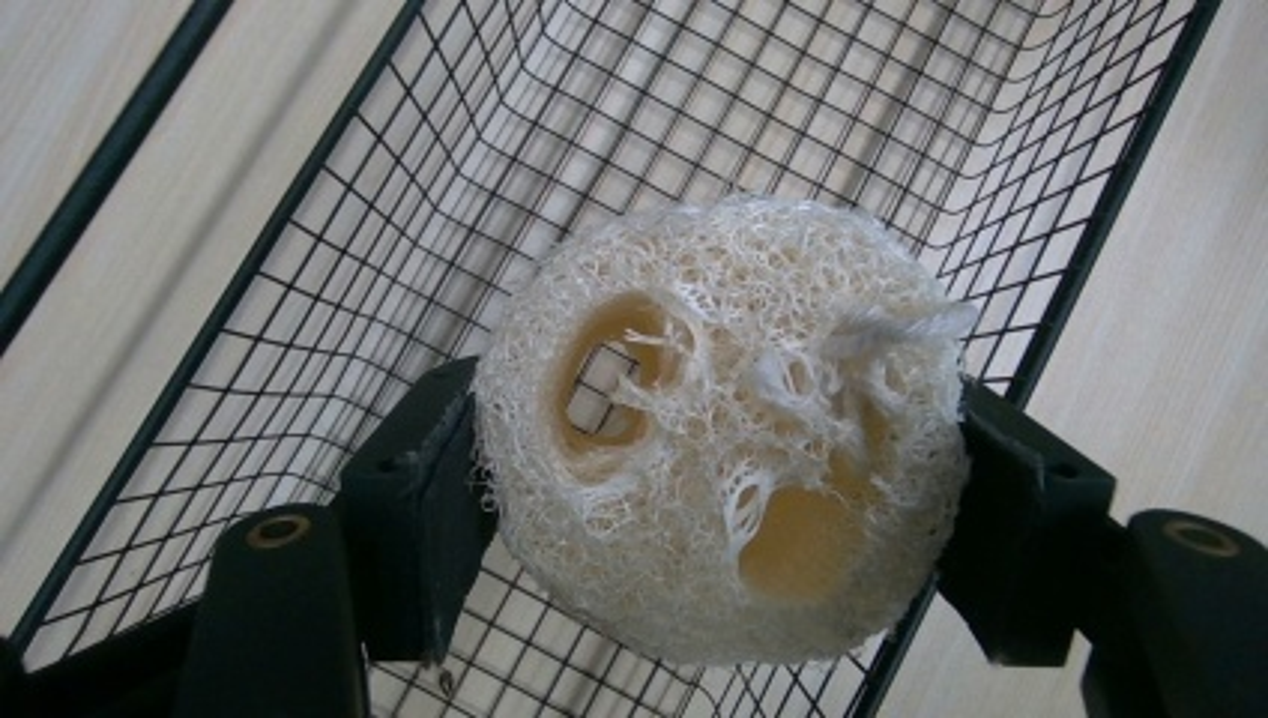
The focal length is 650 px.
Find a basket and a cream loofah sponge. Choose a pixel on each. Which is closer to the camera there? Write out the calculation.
Basket: pixel (542, 115), depth ≈ 20.8 cm
Cream loofah sponge: pixel (728, 528), depth ≈ 7.7 cm
Comparison: 7.7 < 20.8
Closer to the camera: cream loofah sponge
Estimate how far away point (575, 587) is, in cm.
8.0
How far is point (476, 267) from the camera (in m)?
0.204
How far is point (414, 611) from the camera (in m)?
0.070
